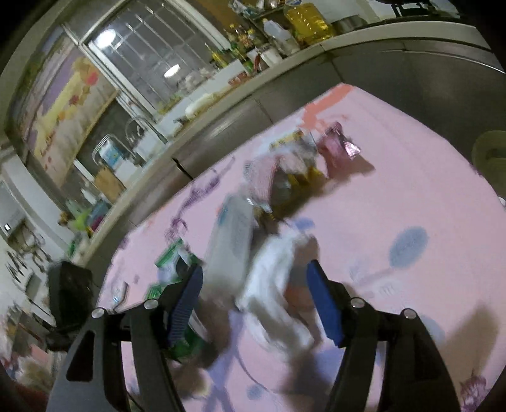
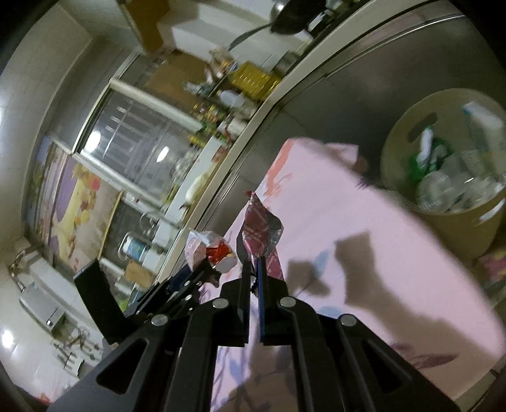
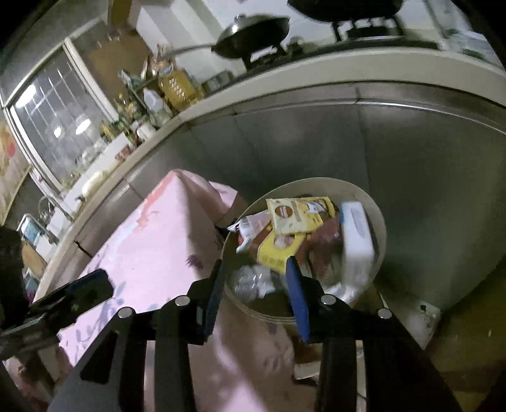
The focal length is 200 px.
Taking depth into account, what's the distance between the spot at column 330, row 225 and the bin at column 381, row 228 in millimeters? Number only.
64

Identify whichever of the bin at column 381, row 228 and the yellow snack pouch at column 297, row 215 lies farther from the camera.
yellow snack pouch

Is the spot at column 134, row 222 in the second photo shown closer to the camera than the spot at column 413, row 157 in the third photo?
No

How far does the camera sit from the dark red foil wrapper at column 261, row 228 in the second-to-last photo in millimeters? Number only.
146

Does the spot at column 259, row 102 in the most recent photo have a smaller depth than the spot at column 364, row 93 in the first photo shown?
No

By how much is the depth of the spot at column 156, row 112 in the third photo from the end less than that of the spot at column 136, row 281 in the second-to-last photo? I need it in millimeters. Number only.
285

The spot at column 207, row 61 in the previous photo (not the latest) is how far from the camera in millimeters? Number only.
1139

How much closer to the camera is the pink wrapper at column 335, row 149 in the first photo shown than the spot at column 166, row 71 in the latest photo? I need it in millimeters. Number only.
531

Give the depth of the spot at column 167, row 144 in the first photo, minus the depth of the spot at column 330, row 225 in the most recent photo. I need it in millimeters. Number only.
489

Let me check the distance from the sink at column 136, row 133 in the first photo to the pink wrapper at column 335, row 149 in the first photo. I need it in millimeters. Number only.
1354

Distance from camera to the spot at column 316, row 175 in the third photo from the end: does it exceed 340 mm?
No

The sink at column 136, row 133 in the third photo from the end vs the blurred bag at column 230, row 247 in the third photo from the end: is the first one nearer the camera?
No

